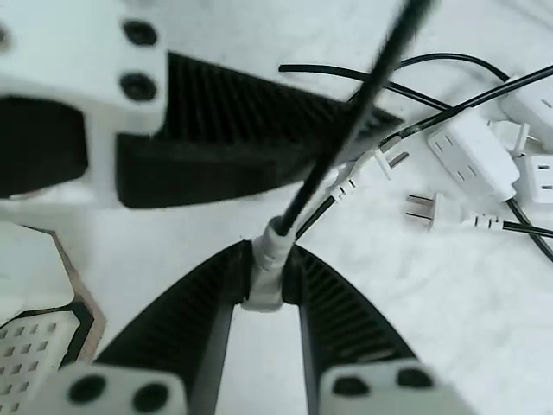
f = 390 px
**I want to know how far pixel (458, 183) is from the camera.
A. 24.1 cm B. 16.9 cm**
A

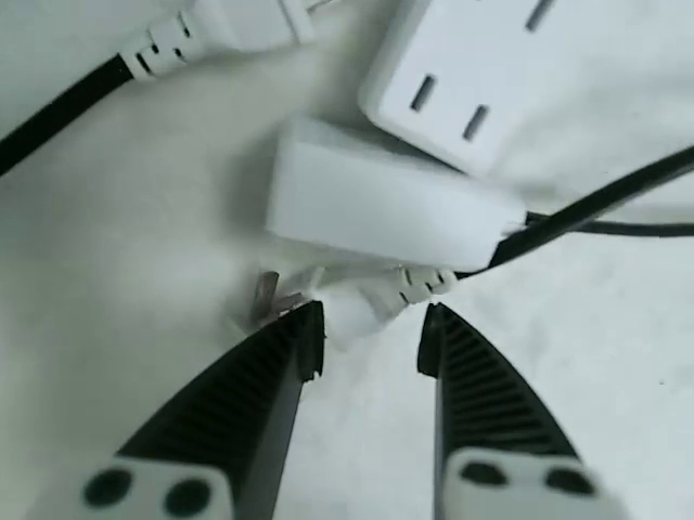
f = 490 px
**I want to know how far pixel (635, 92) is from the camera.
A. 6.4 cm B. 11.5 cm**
B

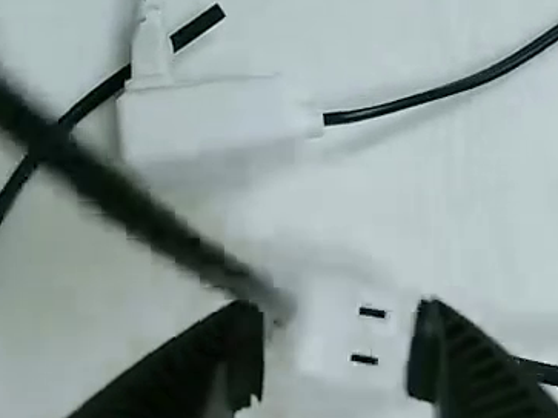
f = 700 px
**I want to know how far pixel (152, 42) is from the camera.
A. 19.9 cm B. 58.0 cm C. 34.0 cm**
A

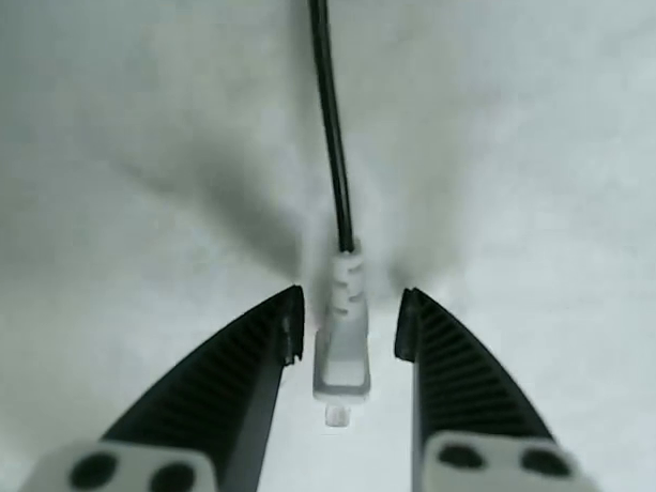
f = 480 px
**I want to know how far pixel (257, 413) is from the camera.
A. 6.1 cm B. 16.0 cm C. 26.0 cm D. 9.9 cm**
D

